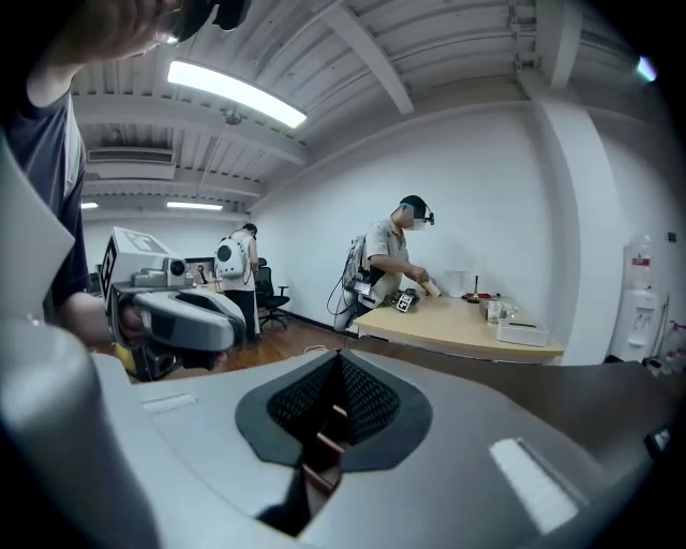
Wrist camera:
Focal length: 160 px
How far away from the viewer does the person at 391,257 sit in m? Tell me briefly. The z-distance from the camera to the person at 391,257 is 1.04 meters.
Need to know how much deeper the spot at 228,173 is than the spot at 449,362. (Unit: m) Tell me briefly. The front-to-back separation from the spot at 449,362 back to the spot at 228,173 is 2.25 meters.
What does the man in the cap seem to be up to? He seems to be handling something at a table while wearing a backpack rig and a head-mounted device.
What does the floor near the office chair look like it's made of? It looks like reddish-brown wood or a wood-look covering.
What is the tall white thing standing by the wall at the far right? A water dispenser
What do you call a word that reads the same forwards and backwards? A palindrome
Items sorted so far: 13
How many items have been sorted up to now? So far, 13 items have been sorted.
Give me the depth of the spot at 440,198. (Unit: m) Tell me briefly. Along the camera's viewing axis, the spot at 440,198 is 1.36 meters out.
